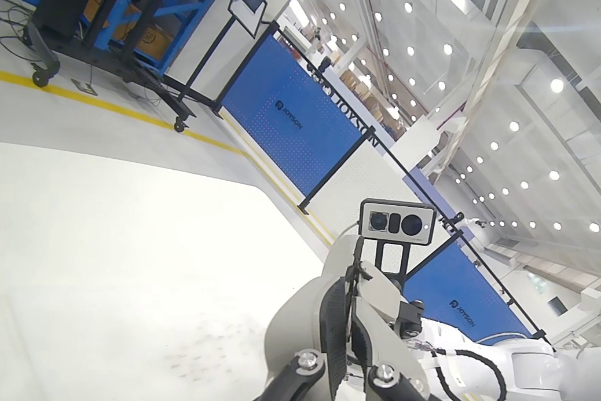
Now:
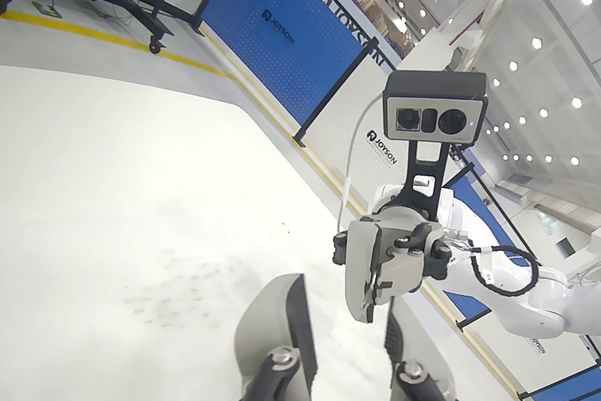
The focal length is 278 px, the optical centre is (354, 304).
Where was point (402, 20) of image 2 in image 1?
[395, 109]
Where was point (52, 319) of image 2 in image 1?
[106, 371]
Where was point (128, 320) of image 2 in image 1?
[167, 373]
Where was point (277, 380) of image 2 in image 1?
moved
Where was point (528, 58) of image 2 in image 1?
[508, 139]
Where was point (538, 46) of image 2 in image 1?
[515, 128]
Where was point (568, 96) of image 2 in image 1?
[546, 170]
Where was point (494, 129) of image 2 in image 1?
[480, 199]
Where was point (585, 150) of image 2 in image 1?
[566, 216]
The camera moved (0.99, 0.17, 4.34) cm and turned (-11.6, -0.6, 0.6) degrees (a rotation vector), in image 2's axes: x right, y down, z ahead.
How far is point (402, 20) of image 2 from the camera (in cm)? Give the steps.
In image 1: (395, 109)
Lens distortion: too large to triangulate
Depth: about 477.1 cm
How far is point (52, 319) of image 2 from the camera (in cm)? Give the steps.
In image 1: (106, 371)
Lens distortion: too large to triangulate
Depth: about 16.9 cm
